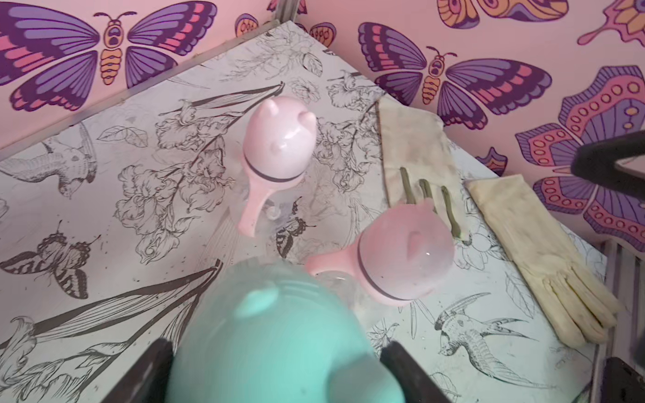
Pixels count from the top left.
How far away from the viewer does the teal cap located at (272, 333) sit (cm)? 7.6
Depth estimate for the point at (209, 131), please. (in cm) 45.3
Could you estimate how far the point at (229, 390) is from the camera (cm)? 6.8
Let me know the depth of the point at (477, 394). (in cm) 40.3
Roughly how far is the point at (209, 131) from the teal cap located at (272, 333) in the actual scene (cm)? 43.1
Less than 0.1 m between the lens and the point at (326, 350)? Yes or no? yes
